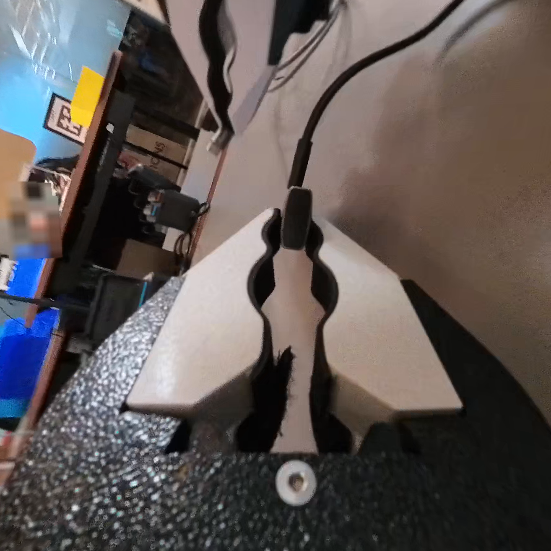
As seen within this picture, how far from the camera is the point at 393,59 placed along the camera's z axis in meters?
0.196

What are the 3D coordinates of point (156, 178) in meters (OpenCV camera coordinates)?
(-0.151, -0.125, 0.429)

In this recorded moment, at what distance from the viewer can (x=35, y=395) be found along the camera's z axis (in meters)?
1.501

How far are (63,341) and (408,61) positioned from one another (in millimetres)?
1793

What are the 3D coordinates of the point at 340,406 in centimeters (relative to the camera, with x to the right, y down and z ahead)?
(1.4, 2.7, 7.4)

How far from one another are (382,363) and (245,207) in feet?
0.911

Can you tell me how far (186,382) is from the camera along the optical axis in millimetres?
71

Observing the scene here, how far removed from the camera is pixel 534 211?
115 mm

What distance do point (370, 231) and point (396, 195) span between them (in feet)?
0.077

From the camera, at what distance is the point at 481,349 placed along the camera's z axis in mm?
75

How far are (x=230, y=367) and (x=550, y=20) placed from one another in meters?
0.176

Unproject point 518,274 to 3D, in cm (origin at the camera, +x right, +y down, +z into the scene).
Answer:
(8.7, -0.1, 11.6)

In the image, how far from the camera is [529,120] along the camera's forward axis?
12.2 cm

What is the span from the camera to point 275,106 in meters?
0.328

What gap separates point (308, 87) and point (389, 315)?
0.263 metres

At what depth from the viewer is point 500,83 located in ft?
0.441

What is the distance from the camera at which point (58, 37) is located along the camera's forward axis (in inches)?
119.49
